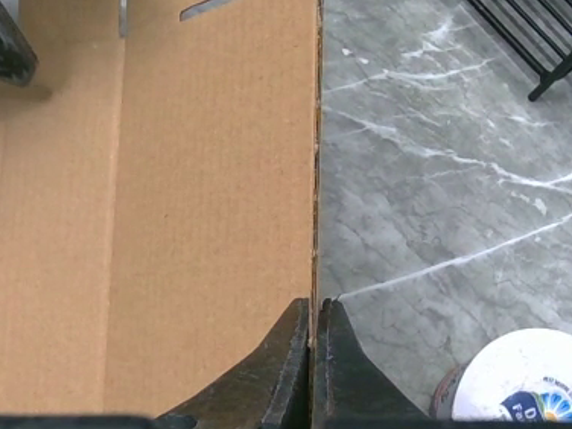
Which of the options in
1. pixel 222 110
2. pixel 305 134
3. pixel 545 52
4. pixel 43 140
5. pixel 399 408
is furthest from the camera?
pixel 545 52

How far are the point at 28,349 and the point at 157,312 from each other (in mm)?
57

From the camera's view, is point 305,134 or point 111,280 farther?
point 111,280

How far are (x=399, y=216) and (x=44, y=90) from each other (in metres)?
0.168

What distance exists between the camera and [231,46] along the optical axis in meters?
0.202

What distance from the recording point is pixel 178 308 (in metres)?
0.194

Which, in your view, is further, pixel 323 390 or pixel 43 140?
pixel 43 140

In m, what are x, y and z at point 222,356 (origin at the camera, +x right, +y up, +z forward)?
(-0.019, -0.043, 0.181)

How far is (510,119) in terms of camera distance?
1.050 feet

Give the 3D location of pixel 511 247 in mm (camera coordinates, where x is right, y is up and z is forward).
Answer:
(116, -17, 299)

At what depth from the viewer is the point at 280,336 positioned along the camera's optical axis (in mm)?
114

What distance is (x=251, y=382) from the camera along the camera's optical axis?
3.58 inches

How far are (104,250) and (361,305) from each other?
0.409 feet

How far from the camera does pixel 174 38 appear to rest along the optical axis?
0.718 ft

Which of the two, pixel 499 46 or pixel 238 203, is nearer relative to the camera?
pixel 238 203

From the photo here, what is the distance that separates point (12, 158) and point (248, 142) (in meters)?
0.106

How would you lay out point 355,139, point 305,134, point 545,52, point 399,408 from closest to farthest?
point 399,408, point 305,134, point 355,139, point 545,52

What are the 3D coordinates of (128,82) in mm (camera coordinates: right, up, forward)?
(-58, 48, 228)

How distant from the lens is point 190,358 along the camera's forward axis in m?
0.188

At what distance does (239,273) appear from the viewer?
0.182m

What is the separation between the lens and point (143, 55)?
226mm

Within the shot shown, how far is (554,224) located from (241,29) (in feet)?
0.650
